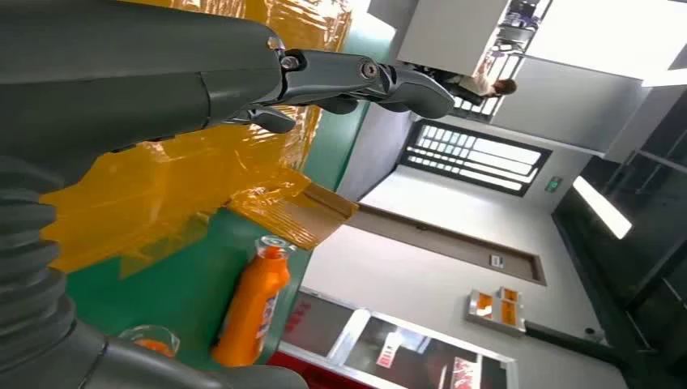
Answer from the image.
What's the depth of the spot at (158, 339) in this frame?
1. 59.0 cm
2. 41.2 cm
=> 2
